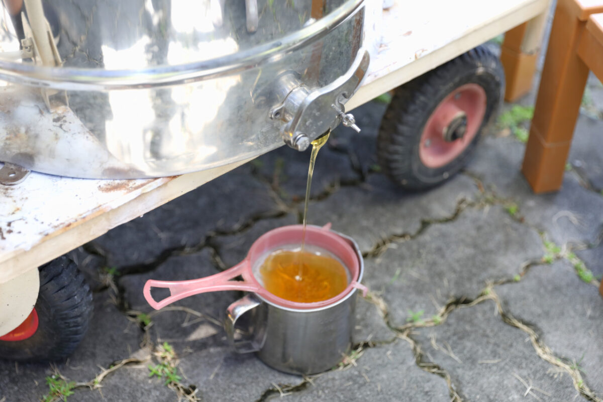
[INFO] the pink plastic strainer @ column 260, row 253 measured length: 22.5 cm
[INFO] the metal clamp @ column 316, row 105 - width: 6.0 cm
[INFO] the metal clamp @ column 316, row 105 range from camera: 82.9 cm
